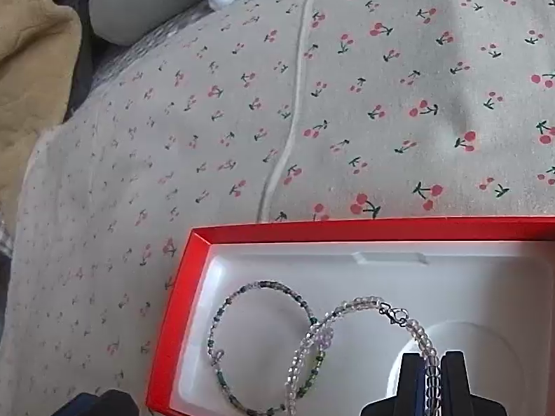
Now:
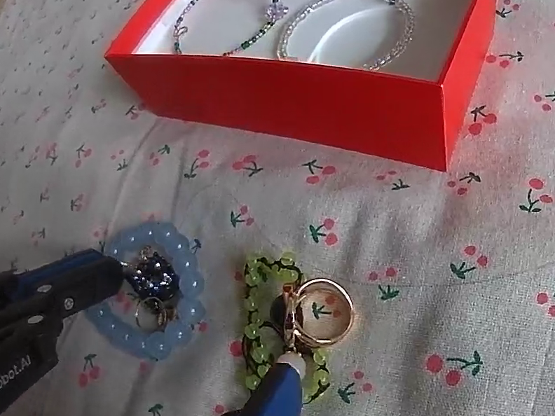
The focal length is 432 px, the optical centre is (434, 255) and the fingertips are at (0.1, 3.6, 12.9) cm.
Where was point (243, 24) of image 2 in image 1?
[282, 339]
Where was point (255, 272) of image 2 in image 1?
out of view
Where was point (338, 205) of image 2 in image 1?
out of view
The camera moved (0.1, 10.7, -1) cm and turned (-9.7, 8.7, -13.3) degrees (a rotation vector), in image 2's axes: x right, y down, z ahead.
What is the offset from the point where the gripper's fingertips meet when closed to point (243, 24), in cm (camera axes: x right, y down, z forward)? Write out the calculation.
Match in image 1: (282, 339)
Lens distortion: too large to triangulate
Estimated depth ≈ 17.3 cm
Right of the camera ≈ -9.3 cm
Down from the camera ≈ -11.2 cm
Offset = (right, down, depth) - fingertips = (-9.3, -11.2, 17.3) - (0.1, 3.6, 12.9) = (-9.4, -14.8, 4.4) cm
Is that point where the fingertips would close? no
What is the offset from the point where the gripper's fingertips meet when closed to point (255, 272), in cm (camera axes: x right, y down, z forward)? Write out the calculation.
Match in image 1: out of view, so can't triangulate
Estimated depth ≈ 15.6 cm
Right of the camera ≈ -6.9 cm
Down from the camera ≈ 0.7 cm
Offset = (right, down, depth) - fingertips = (-6.9, 0.7, 15.6) - (0.1, 3.6, 12.9) = (-7.0, -2.9, 2.7) cm
Is that point where the fingertips would close? no
